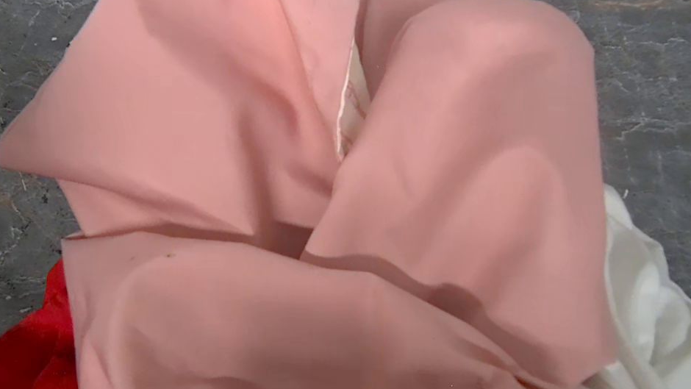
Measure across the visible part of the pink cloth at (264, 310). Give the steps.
Real size ≈ 16.7 cm
Endpoints: (75, 329), (602, 277)
Size in pixels = √((602 - 75)² + (329 - 277)²) = 530 px
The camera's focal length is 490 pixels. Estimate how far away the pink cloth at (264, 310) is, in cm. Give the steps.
Distance from the camera = focal length · real size / size in pixels = 490 · 16.7 / 530 = 15.4 cm
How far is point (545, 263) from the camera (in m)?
0.157
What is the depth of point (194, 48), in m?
0.182
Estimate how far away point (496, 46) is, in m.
0.195
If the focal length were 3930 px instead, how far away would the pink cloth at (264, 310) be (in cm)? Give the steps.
Distance from the camera = focal length · real size / size in pixels = 3930 · 16.7 / 530 = 123.8 cm
